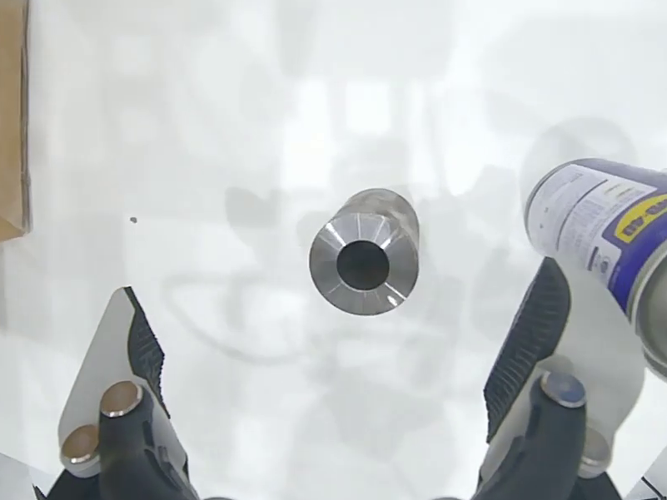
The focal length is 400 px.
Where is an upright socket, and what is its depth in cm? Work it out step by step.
Location: (365, 260)
Endpoints: (310, 252), (418, 252)
Span in the image = 418 - 310 = 108 px
Real span ~ 3.8 cm
Depth = focal length * real span / span in the image = 400 * 3.8 / 108 = 14.1 cm
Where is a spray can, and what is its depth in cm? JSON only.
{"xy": [664, 258], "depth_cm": 8.3}
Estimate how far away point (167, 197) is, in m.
0.202
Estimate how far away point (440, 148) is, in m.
0.169
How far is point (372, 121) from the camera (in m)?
0.170
